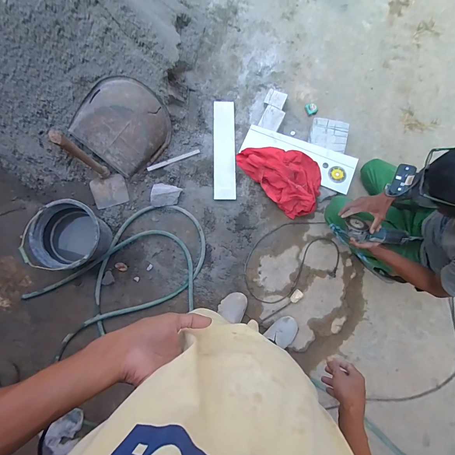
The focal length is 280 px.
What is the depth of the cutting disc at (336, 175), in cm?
144.5
